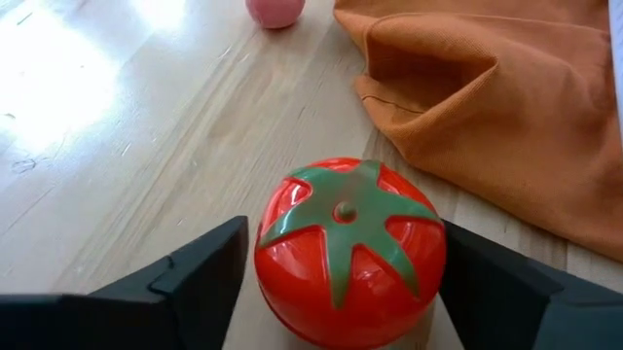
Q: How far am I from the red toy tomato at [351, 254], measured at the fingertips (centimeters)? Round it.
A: 4 cm
